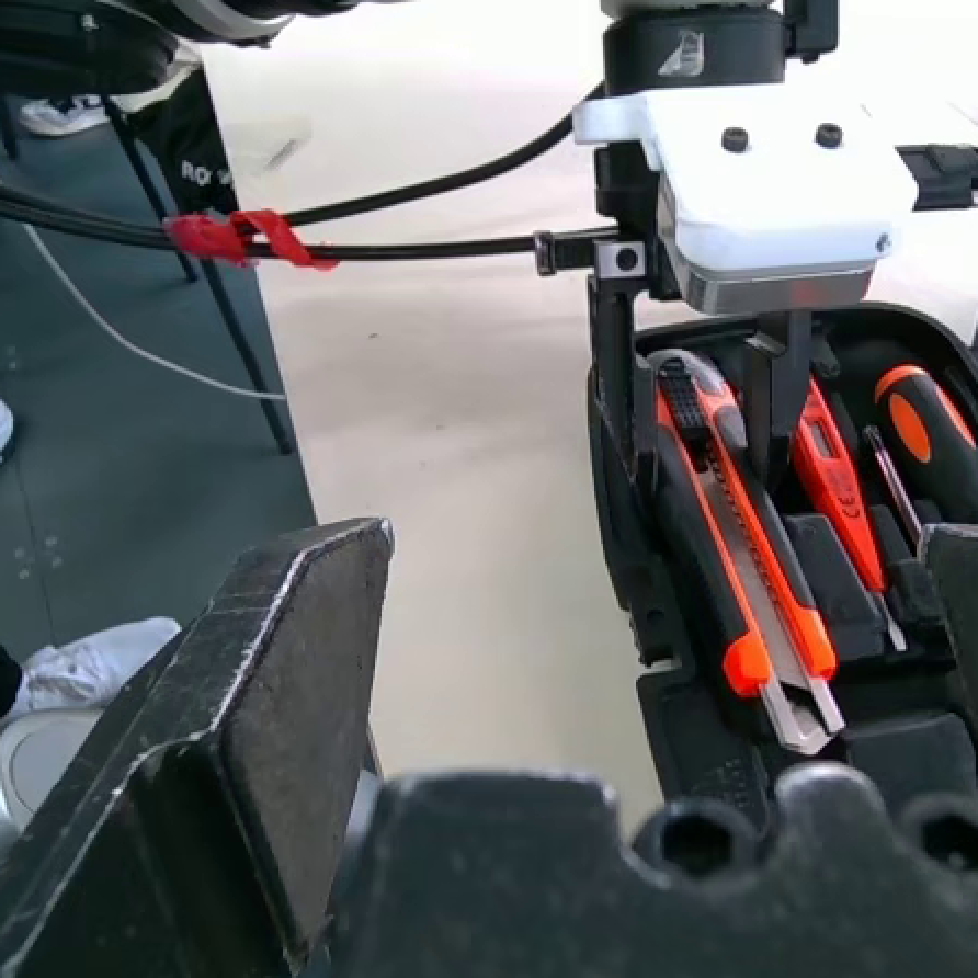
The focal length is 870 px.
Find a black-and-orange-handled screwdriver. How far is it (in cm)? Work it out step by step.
Pixel: (930, 437)
Edges: (900, 465), (974, 437)
Span in the image = √((974 − 900)² + (465 − 437)²) = 79 px
True span ≈ 2.4 cm
Distance from the camera = focal length × true span ÷ span in the image = 870 × 2.4 ÷ 79 = 26.4 cm
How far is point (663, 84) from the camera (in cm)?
19.7
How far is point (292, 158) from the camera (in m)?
0.422
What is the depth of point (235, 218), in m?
0.284
